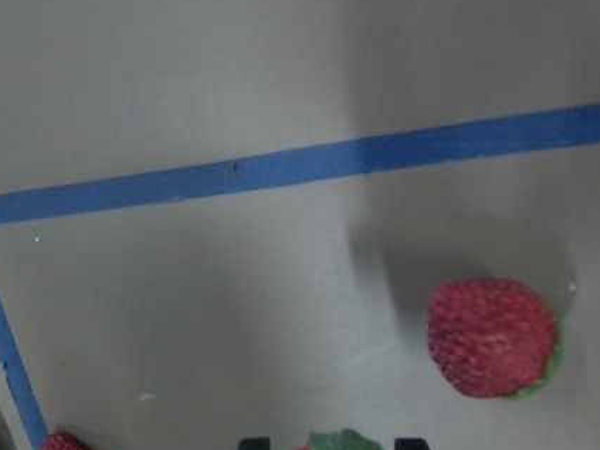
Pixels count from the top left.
What is the depth value of pixel (465, 244)?
[A] 34 cm
[B] 18 cm

[B]

I'm trying to figure out if pixel (141, 364) or pixel (372, 249) is closer to the camera. Which?
[A] pixel (372, 249)
[B] pixel (141, 364)

[A]

I need the actual distance from pixel (465, 244) to pixel (97, 376), not the on-screen one.
[A] 13 cm
[B] 6 cm
[C] 3 cm

[A]

Work out how far pixel (251, 207) is from the camera's viewpoint.
[A] 19 cm
[B] 9 cm

[A]

